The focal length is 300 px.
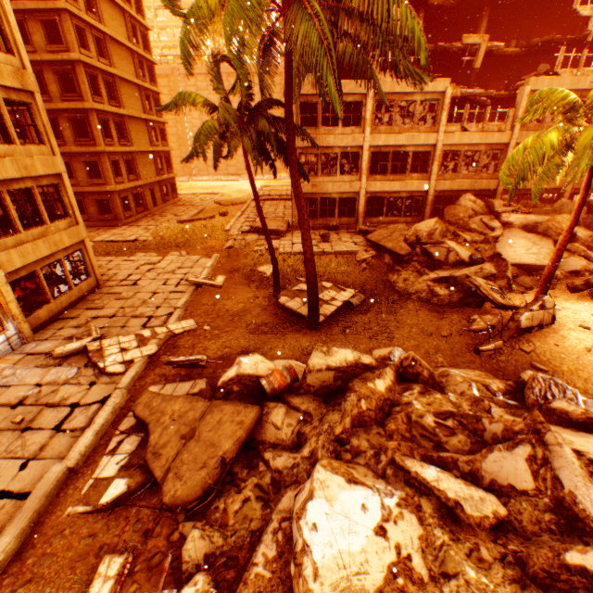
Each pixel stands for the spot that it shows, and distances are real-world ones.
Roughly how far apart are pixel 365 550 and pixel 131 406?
725 centimetres

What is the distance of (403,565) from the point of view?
387cm

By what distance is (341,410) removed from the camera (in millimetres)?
6574

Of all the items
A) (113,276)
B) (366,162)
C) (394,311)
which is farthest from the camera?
(366,162)

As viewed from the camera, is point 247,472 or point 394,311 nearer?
point 247,472

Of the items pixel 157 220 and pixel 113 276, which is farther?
pixel 157 220

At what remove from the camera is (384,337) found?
10.4 m

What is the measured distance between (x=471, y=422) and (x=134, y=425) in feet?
25.7

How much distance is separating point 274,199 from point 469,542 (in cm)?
3599

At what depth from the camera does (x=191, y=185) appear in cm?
5019

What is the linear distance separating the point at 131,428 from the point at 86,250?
1107 centimetres

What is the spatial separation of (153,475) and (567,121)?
18511 millimetres

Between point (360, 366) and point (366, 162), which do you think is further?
point (366, 162)

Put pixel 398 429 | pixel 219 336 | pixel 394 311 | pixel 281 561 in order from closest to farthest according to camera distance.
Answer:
1. pixel 281 561
2. pixel 398 429
3. pixel 219 336
4. pixel 394 311

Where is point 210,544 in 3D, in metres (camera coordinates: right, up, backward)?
(-1.44, -4.17, -4.98)

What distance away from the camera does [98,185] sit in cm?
2639

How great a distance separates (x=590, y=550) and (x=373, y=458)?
269 cm

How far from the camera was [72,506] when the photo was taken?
6020mm

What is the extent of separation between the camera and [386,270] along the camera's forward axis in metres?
16.7

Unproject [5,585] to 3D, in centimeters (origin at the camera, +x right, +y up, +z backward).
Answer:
(-487, -483, -496)

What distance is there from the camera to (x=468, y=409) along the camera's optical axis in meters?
6.42

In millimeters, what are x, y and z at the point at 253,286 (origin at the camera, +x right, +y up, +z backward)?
(-2290, 517, -15758)

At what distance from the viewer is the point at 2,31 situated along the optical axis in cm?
1080
